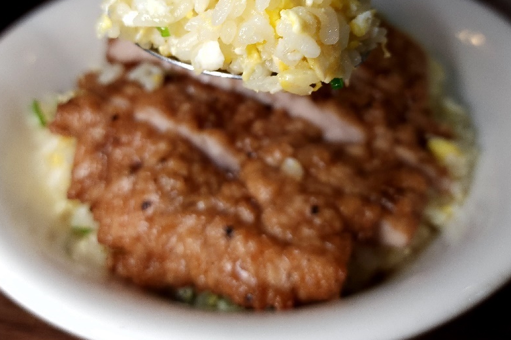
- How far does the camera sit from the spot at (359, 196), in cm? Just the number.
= 27.1
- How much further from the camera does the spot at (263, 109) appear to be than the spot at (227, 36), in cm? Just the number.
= 5.4
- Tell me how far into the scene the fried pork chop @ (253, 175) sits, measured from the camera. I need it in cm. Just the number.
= 27.1
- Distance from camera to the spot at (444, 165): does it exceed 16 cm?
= Yes
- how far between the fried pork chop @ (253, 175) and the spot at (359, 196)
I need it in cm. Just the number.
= 3.6
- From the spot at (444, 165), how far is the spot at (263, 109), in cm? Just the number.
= 6.8
